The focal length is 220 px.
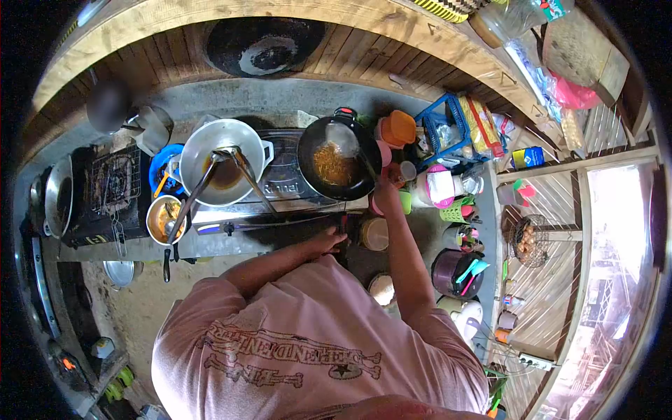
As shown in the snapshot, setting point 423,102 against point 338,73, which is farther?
point 423,102

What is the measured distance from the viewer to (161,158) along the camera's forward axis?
2.187 feet

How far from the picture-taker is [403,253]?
1.692 feet

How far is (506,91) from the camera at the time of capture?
10.34 inches

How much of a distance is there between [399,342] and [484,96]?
928 mm

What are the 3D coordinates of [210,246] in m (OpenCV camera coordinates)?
(-0.533, 0.115, 0.767)

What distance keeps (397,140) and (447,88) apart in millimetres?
347

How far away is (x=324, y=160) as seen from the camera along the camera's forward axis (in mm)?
791

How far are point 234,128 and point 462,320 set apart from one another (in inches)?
53.08

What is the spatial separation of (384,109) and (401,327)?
3.020 ft

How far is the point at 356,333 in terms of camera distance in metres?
0.26

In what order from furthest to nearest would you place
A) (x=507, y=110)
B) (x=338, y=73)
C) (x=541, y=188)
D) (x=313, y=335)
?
(x=507, y=110)
(x=541, y=188)
(x=338, y=73)
(x=313, y=335)

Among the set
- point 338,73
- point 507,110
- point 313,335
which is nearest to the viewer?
point 313,335

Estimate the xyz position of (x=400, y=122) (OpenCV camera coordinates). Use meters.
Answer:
(0.274, -0.426, 0.861)

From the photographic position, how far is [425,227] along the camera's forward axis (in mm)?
1145

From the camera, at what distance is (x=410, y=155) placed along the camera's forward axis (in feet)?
3.58

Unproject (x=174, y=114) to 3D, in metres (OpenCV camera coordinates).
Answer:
(-0.701, -0.441, 0.630)

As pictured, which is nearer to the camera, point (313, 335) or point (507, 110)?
point (313, 335)

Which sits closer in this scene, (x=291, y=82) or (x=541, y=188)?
(x=291, y=82)

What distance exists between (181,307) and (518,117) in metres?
1.41

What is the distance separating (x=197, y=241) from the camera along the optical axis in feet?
2.45

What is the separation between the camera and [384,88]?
0.74 m

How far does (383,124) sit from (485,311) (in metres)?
1.23
